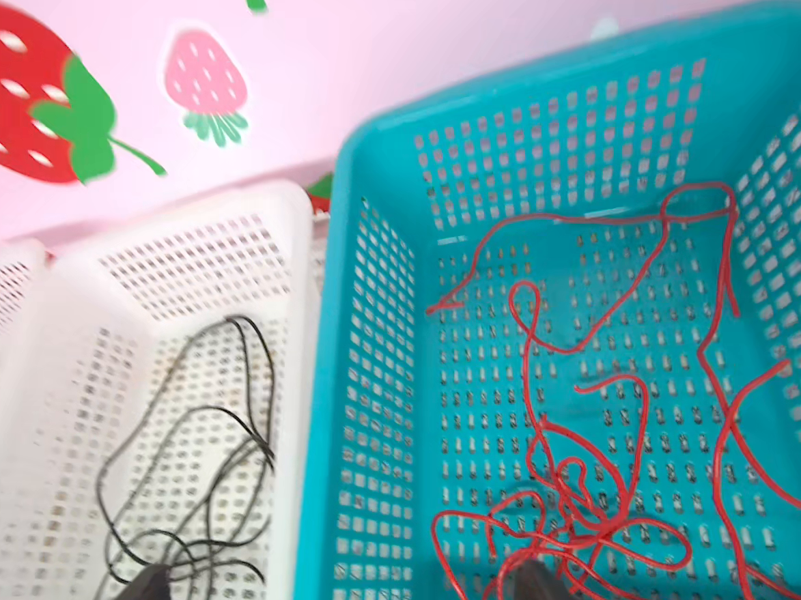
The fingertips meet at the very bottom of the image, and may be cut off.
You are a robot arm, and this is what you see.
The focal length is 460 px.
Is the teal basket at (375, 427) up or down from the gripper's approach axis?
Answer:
Down
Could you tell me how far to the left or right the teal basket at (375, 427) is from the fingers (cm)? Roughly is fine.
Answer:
2cm right
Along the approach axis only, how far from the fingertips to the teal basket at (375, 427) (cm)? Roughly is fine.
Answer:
Approx. 16cm
